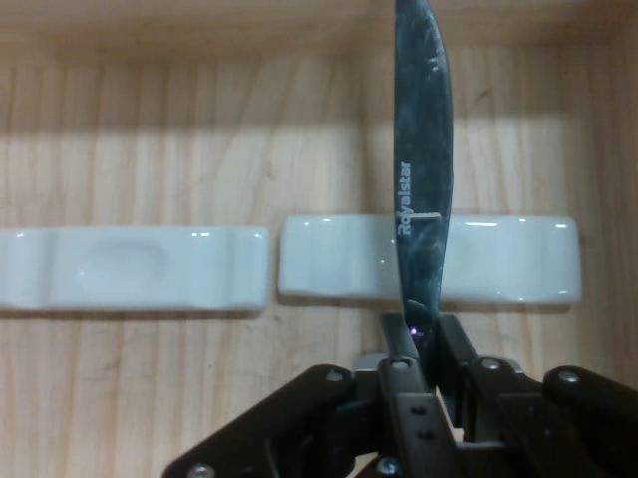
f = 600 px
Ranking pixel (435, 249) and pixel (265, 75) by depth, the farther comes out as pixel (265, 75).
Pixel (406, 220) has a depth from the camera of 0.181 metres.
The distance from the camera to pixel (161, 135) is 0.264 metres.
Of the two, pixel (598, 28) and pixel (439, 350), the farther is pixel (598, 28).
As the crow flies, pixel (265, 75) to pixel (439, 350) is 0.153 metres.
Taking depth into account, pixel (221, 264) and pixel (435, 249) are 0.095 metres apart.
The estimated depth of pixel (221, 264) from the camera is 0.240 metres.
